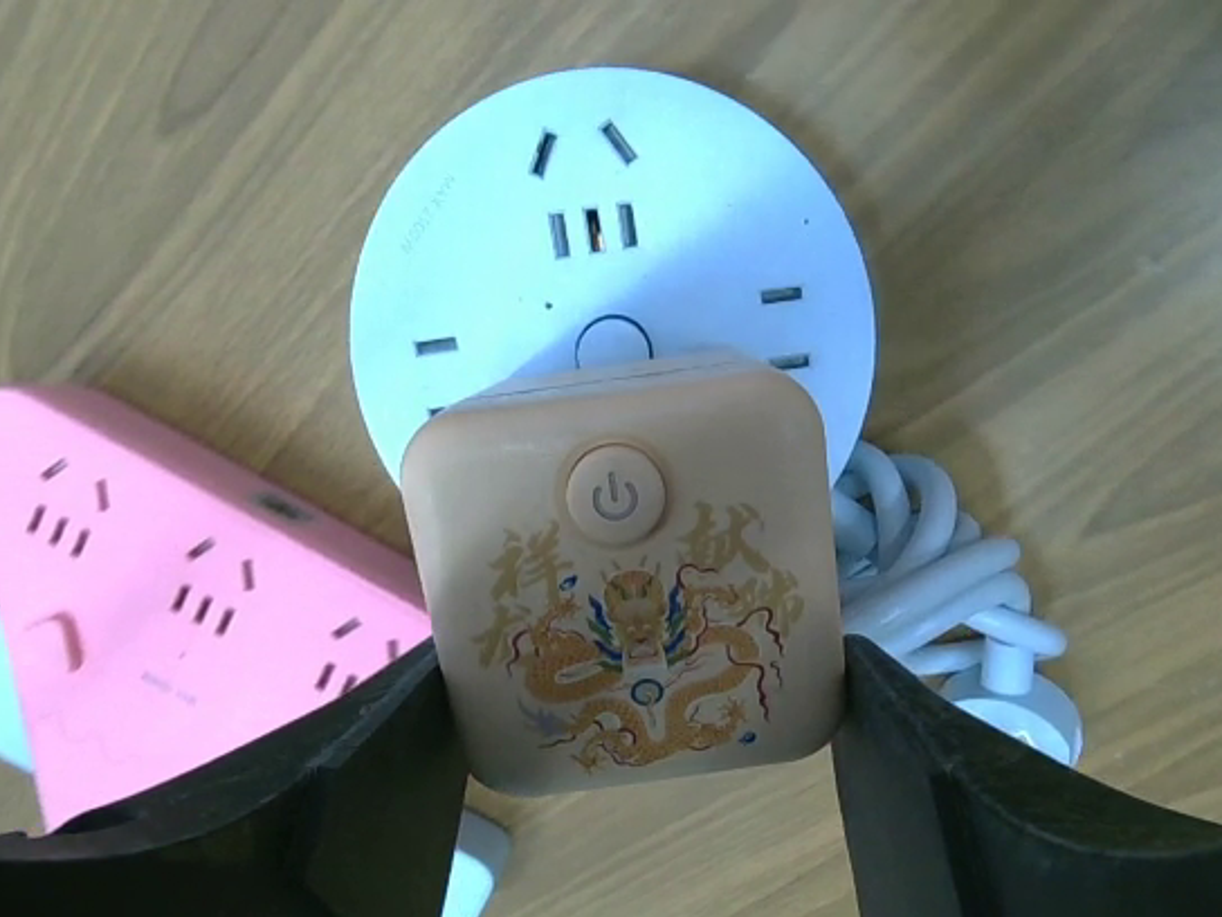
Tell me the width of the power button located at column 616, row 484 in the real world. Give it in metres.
I'd estimate 0.012m.
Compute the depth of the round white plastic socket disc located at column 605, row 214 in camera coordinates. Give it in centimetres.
16.1cm, roughly.
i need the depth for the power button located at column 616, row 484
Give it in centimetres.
I'd say 11.4cm.
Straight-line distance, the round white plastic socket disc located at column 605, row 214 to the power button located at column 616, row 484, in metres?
Straight line: 0.072m.
